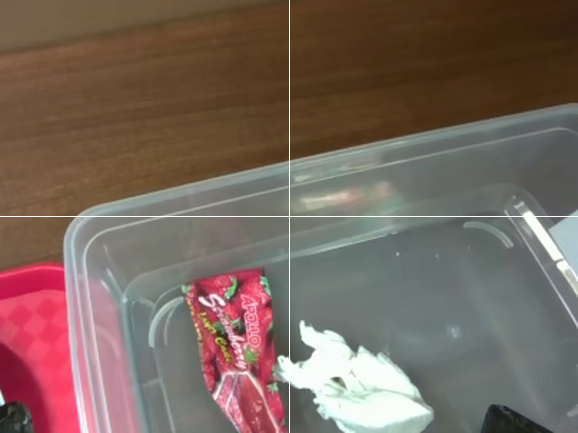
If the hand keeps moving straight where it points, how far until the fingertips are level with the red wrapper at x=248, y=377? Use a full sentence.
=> Depth-wise, along the approach, the red wrapper at x=248, y=377 lies in front of the fingers by 0.152 metres.
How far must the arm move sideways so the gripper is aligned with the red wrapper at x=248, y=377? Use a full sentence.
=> For the fingers to line up with the red wrapper at x=248, y=377, the hand should shift 0.006 metres left.
